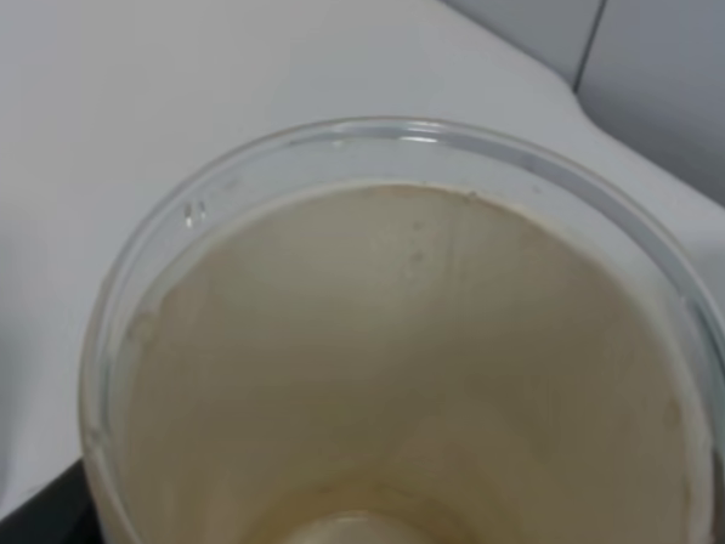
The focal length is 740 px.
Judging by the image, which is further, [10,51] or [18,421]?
[10,51]

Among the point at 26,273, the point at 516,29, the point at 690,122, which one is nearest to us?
the point at 26,273

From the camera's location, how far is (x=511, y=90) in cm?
47.8

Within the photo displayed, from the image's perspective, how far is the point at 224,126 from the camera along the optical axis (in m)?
0.41

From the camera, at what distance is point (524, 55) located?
0.48 m

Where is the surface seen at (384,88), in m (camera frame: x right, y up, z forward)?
(0.014, 0.115, 0.466)

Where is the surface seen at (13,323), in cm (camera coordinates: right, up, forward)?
(-13.8, -2.1, 29.8)

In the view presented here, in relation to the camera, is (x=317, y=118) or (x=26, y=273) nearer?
(x=26, y=273)

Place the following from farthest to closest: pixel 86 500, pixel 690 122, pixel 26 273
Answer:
pixel 690 122 > pixel 26 273 > pixel 86 500

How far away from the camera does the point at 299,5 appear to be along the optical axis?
53.6 centimetres

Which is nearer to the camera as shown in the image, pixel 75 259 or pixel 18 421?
pixel 18 421

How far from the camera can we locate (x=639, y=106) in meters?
0.43

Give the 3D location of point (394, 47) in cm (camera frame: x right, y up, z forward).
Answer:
(2.1, 15.2, 50.4)

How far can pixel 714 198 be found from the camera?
41.6 cm

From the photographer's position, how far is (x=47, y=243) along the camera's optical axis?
33.0 centimetres

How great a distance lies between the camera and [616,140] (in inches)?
17.44

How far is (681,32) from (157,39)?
0.31 meters

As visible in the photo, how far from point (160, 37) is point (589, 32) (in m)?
0.26

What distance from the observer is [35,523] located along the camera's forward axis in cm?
8.1

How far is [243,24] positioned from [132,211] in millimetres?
212

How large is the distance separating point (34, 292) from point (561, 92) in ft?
1.07

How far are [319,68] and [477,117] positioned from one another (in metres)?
0.11

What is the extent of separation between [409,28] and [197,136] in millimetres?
199
